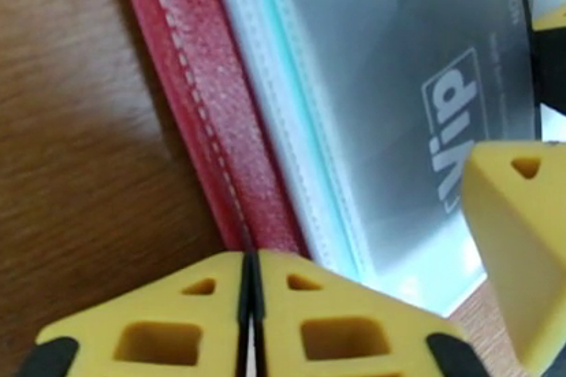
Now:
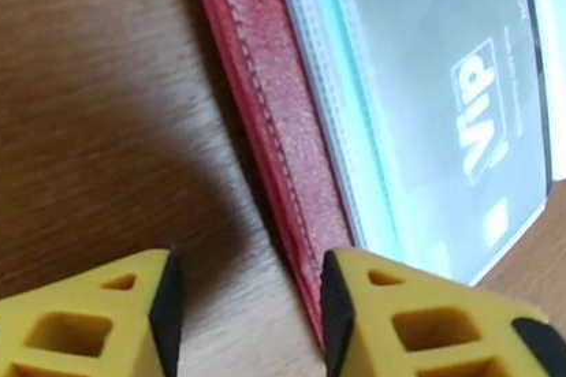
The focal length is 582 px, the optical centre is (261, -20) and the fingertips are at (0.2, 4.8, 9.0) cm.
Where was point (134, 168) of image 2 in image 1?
[71, 188]
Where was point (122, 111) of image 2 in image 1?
[51, 126]
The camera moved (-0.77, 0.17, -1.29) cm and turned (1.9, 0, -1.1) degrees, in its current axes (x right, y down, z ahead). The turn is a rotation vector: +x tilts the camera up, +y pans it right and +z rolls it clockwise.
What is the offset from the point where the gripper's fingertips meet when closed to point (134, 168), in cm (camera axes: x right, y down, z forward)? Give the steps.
Match in image 1: (71, 188)
Lens distortion: too large to triangulate
Depth by eye ≈ 8.8 cm
Right of the camera ≈ -2.0 cm
Down from the camera ≈ 3.0 cm
Offset = (right, down, depth) - fingertips = (-2.0, 3.0, 8.8) - (0.2, 4.8, 9.0) = (-2.2, -1.8, -0.2) cm
Would closing now pinch that exact spot? maybe
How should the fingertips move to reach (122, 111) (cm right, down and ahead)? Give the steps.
Match in image 1: (51, 126)
Lens distortion: too large to triangulate
Depth by eye ≈ 8.7 cm
Right of the camera = (x - centre x) · depth / focal length = (122 - 261) · 8.7 / 582 = -2.1 cm
Down from the camera = (y - centre y) · depth / focal length = (111 - (-20)) · 8.7 / 582 = 2.0 cm
Offset = (right, down, depth) - fingertips = (-2.1, 2.0, 8.7) - (0.2, 4.8, 9.0) = (-2.3, -2.8, -0.3) cm
Would closing now pinch that exact spot? no
